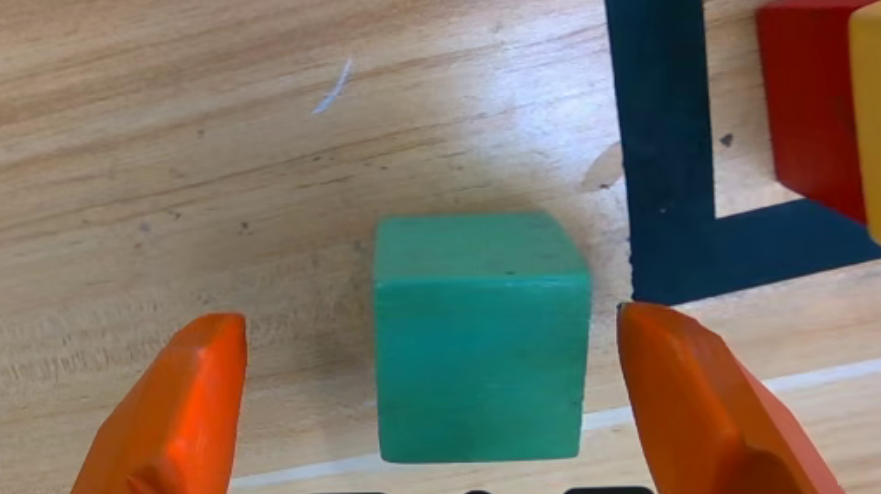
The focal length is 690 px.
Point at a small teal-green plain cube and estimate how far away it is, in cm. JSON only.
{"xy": [483, 334], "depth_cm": 12.7}
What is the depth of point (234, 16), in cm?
14.4
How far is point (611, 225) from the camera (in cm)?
16.1
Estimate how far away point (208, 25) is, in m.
0.145
